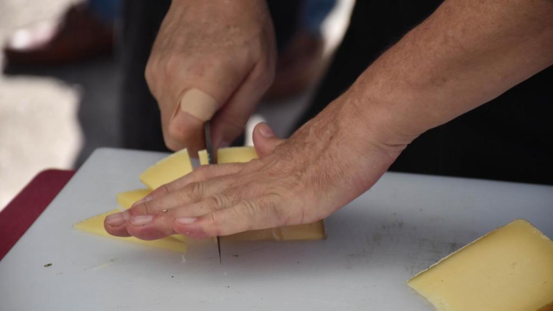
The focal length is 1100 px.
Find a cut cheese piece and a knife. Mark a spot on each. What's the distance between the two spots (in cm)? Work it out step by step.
Cut cheese piece: at (99, 230), depth ≈ 64.0 cm
Knife: at (209, 160), depth ≈ 67.4 cm
Gap in the image plane ≈ 7.4 cm
Depth gap = 67.4 - 64.0 = 3.4 cm
Total distance = sqrt(gap in the image plane^2 + depth gap^2) = sqrt(7.4^2 + 3.4^2) = 8.1 cm
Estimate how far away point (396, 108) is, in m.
0.585
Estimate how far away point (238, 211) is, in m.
0.595
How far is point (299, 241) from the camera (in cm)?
63.7
